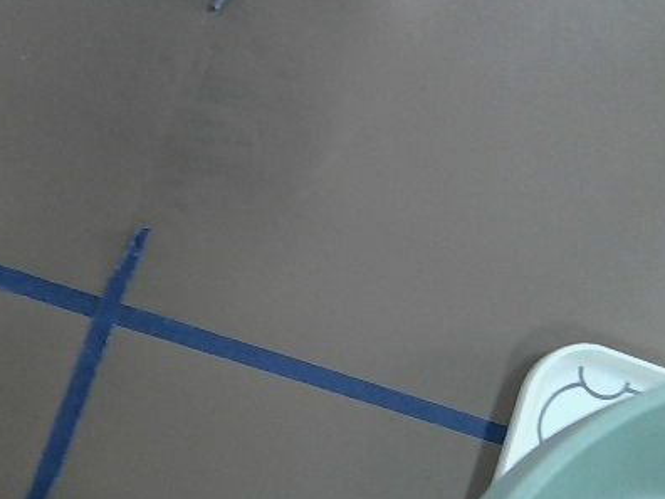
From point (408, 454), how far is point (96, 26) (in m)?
0.245

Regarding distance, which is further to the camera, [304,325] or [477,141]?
[477,141]

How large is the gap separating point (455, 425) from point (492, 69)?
0.592ft

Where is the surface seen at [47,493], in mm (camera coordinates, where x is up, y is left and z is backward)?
(-106, 124, -339)

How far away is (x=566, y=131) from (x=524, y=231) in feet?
0.188

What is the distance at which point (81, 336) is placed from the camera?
13.54 inches

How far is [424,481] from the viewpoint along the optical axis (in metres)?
0.381

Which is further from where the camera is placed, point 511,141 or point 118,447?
point 511,141

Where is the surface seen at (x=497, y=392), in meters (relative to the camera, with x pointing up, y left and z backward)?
(-0.073, -0.084, -0.393)

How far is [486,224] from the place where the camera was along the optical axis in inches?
15.56

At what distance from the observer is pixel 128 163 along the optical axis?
351mm

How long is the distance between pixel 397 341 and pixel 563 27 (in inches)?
7.28

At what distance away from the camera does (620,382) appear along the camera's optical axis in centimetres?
41.0

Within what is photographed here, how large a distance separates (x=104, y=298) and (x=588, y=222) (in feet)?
0.809

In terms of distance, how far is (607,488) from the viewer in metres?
0.187

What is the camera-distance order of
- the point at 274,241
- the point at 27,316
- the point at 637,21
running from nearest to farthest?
the point at 27,316, the point at 274,241, the point at 637,21

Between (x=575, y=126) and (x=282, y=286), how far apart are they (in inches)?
6.93

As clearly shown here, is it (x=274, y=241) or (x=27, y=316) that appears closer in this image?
(x=27, y=316)

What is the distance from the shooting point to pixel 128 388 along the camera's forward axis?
0.348 meters

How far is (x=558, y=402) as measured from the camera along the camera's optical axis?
1.313ft

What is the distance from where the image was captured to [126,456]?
0.347 m

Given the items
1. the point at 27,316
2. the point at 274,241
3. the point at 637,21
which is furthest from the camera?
the point at 637,21

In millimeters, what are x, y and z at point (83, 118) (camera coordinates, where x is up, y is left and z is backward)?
(57, 109, -347)
